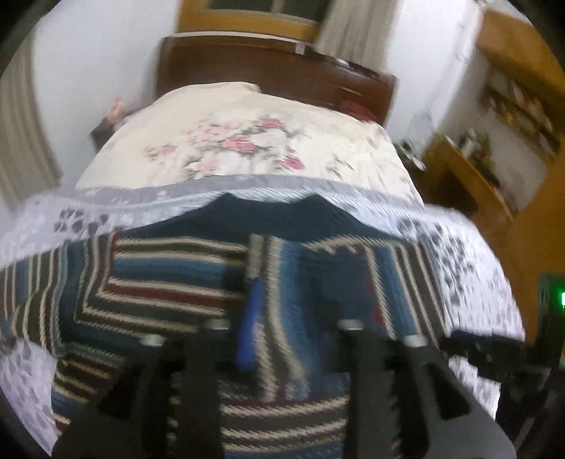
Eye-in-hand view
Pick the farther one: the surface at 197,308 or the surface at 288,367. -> surface at 197,308
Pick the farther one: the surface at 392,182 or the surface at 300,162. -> surface at 392,182
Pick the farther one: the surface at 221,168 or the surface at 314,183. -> surface at 221,168
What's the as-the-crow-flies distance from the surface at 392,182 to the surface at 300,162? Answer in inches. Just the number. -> 19.3
